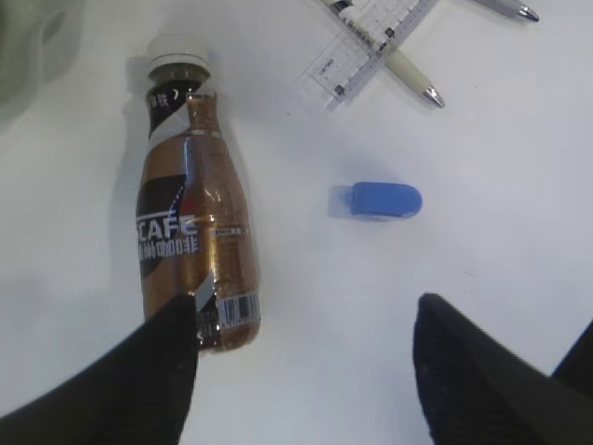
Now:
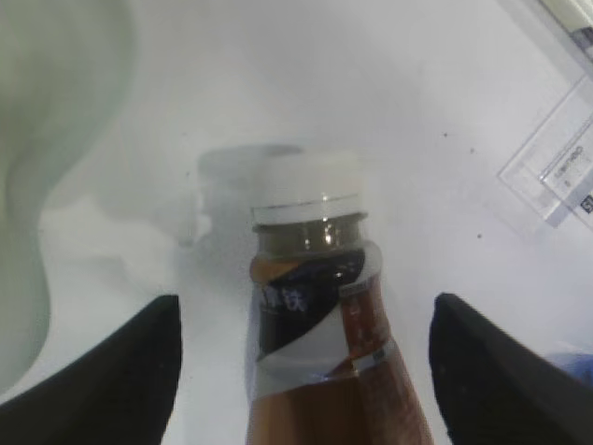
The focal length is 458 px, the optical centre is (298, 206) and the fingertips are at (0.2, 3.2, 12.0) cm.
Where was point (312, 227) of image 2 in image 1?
[175, 66]
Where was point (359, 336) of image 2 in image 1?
[196, 119]
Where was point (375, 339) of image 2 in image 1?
[207, 125]
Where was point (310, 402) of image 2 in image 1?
[169, 145]
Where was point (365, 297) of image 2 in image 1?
[202, 104]
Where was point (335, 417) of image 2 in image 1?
[180, 150]
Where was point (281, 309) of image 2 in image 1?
[158, 108]
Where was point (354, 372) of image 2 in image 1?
[192, 134]
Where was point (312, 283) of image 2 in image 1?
[172, 91]
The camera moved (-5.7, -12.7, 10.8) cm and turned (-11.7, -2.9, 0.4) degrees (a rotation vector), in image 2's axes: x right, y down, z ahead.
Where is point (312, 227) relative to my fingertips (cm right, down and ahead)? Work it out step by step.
In image 1: (175, 66)
Lens distortion: small
Corrected for the turn = (175, 66) rotated by (11.7, 2.9, -0.4) degrees = (188, -41)
Disparity in y = -41 − 227 = -268 px
Pixels from centre = -41 − 206 = -247 px
Depth = (focal length × move down − pixels from centre × move ahead) ÷ disparity = (458 × (-12.7) − (-247) × 10.8) ÷ (-268) = (-5816.6 − (-2667.6)) ÷ (-268) = -3149 ÷ (-268) = 11.8 cm
Right of the camera = (x − centre x) × depth ÷ focal length = (312 − 298) × 11.8 ÷ 458 = 0.4 cm
Down from the camera = (y − centre y) × depth ÷ focal length = (227 − 206) × 11.8 ÷ 458 = 0.5 cm
From the fingertips = (right, down, depth) − fingertips = (0.4, 0.5, 11.8) − (0.2, 3.2, 12.0) = (0.2, -2.7, -0.2) cm
Between the fingers? no
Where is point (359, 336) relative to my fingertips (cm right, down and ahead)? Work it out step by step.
In image 1: (196, 119)
Lens distortion: small
Corrected for the turn = (196, 119) rotated by (11.7, 2.9, -0.4) degrees = (214, 19)
Disparity in y = 19 − 336 = -317 px
Pixels from centre = 19 − 206 = -187 px
Depth = (focal length × move down − pixels from centre × move ahead) ÷ disparity = (458 × (-12.7) − (-187) × 10.8) ÷ (-317) = (-5816.6 − (-2019.6)) ÷ (-317) = -3797 ÷ (-317) = 12.0 cm
Right of the camera = (x − centre x) × depth ÷ focal length = (359 − 298) × 12.0 ÷ 458 = 1.6 cm
Down from the camera = (y − centre y) × depth ÷ focal length = (336 − 206) × 12.0 ÷ 458 = 3.4 cm
From the fingertips = (right, down, depth) − fingertips = (1.6, 3.4, 12.0) − (0.2, 3.2, 12.0) = (1.4, 0.2, 0.0) cm
Between the fingers? yes
